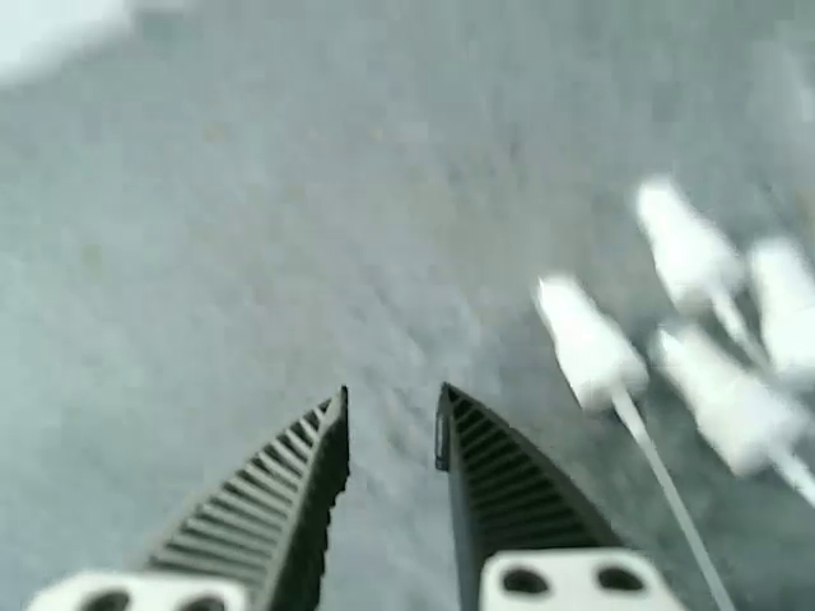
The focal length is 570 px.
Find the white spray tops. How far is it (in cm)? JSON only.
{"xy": [588, 345], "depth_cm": 17.8}
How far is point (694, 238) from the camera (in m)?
0.177
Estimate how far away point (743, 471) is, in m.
0.157
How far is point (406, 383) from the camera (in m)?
0.195
